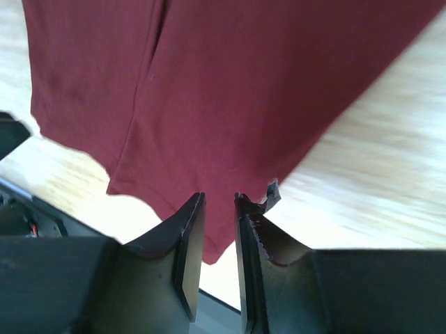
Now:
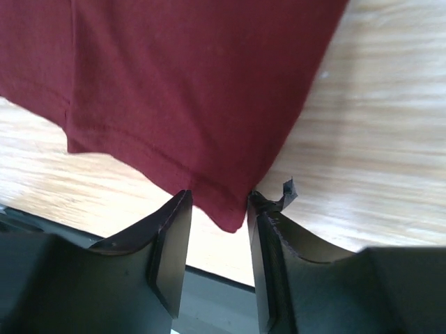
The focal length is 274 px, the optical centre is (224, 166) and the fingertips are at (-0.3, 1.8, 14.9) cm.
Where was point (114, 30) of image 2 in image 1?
[158, 135]
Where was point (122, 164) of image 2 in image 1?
[142, 204]
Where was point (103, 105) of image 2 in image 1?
[137, 170]
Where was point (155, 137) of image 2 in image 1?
[169, 195]
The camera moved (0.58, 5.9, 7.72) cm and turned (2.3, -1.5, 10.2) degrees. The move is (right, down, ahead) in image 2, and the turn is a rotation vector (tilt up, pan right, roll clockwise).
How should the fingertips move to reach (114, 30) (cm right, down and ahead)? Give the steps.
In image 1: (158, 135)
Lens distortion: small
Corrected for the turn = (158, 135) rotated by (-2.3, 1.5, -10.2) degrees = (162, 158)
Disparity in y = 158 - 30 = 128 px
Pixels from centre = 158 - 166 = -8 px
Depth = (focal length * move down - pixels from centre * move ahead) / disparity = (274 * 5.9 - (-8) * 7.72) / 128 = (1616.6 - (-61.76)) / 128 = 1678.36 / 128 = 13.1 cm
Right of the camera = (x - centre x) * depth / focal length = (114 - 224) * 13.1 / 274 = -5.3 cm
Down from the camera = (y - centre y) * depth / focal length = (30 - 166) * 13.1 / 274 = -6.5 cm
From the fingertips = (right, down, depth) - fingertips = (-5.3, -6.5, 13.1) - (-0.3, 1.8, 14.9) = (-5.0, -8.3, -1.8) cm
Is that point where the fingertips would close? no
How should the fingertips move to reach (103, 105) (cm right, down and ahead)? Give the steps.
In image 1: (137, 170)
Lens distortion: small
Corrected for the turn = (137, 170) rotated by (-2.3, 1.5, -10.2) degrees = (148, 196)
Disparity in y = 196 - 105 = 91 px
Pixels from centre = 196 - 166 = 30 px
Depth = (focal length * move down - pixels from centre * move ahead) / disparity = (274 * 5.9 - 30 * 7.72) / 91 = (1616.6 - 231.6) / 91 = 1385 / 91 = 15.2 cm
Right of the camera = (x - centre x) * depth / focal length = (103 - 224) * 15.2 / 274 = -6.7 cm
Down from the camera = (y - centre y) * depth / focal length = (105 - 166) * 15.2 / 274 = -3.4 cm
From the fingertips = (right, down, depth) - fingertips = (-6.7, -3.4, 15.2) - (-0.3, 1.8, 14.9) = (-6.4, -5.2, 0.3) cm
Is that point where the fingertips would close? no
